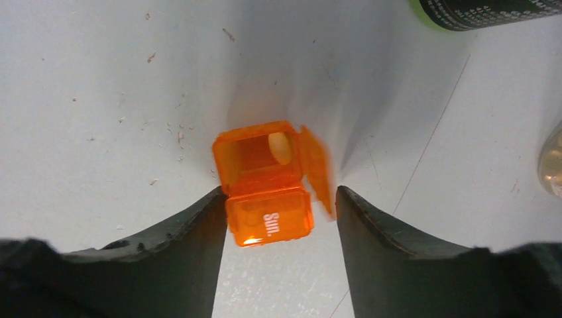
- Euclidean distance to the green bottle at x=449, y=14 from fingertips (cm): 10.9
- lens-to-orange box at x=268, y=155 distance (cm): 13.8
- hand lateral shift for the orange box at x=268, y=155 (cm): left 0.7
